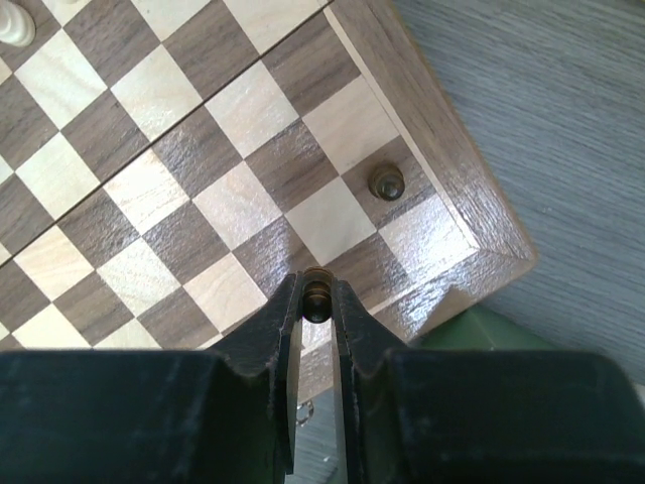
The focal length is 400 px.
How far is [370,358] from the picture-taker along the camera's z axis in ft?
0.247

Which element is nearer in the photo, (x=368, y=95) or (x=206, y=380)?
(x=206, y=380)

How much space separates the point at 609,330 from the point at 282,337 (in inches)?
7.93

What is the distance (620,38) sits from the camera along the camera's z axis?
0.572ft

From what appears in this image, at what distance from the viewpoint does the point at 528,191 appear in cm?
19.2

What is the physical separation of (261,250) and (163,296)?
0.178 ft

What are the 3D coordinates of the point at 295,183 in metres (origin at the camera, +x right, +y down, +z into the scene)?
(-0.012, -0.026, 0.173)

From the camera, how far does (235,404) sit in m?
0.048

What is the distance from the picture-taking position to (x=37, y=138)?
6.84 inches

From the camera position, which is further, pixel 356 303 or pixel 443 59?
pixel 443 59

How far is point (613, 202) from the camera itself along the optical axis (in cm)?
19.1

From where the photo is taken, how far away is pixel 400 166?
168 millimetres

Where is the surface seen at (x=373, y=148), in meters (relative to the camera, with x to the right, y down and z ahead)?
(0.021, -0.039, 0.167)

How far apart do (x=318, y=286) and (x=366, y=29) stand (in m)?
0.103

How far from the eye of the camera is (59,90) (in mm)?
168

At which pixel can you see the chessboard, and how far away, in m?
(242, 111), 0.166 m

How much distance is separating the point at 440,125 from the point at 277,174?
72 millimetres

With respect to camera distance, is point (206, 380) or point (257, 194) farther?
point (257, 194)
